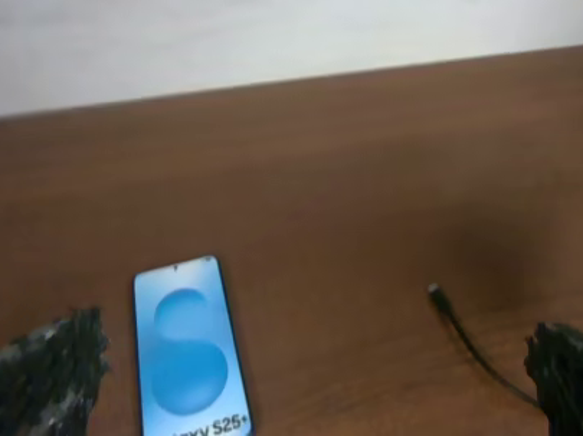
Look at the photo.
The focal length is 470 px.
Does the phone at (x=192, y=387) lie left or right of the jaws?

Left

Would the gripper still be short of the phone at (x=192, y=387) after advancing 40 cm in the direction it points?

No

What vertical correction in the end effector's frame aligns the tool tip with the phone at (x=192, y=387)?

Down: 21.7 cm

